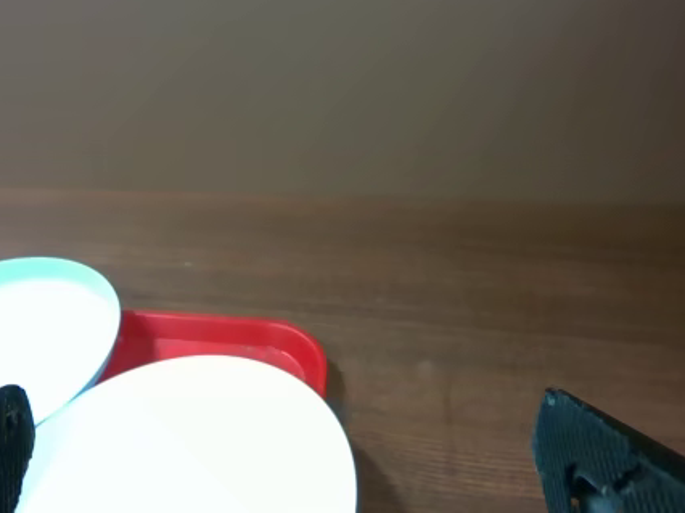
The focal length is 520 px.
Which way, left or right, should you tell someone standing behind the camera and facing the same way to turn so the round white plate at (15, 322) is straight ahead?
left
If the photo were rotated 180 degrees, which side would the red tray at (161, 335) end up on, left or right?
right
